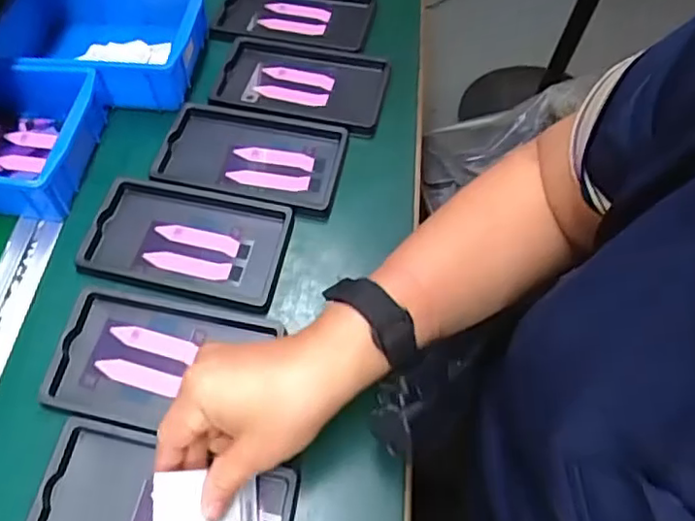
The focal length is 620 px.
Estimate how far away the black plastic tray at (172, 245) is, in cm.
50.4
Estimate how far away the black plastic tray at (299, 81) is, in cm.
60.3
